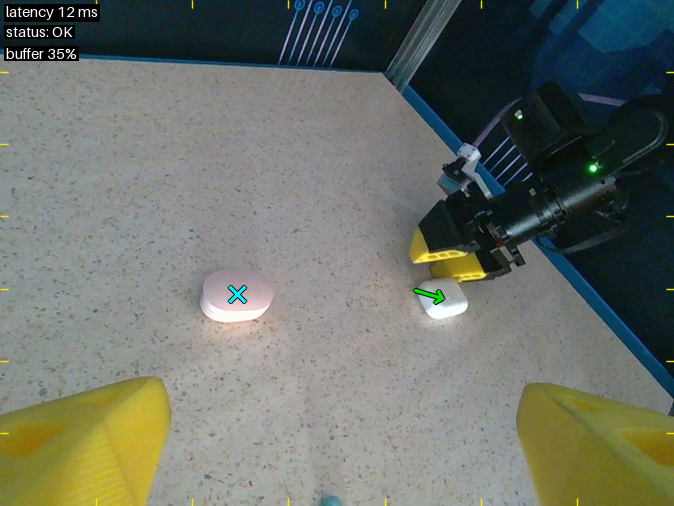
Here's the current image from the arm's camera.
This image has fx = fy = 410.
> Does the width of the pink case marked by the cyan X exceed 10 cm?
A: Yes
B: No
B
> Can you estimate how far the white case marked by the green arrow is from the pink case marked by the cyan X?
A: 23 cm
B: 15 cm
A
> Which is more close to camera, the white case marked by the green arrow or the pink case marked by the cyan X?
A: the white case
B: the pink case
B
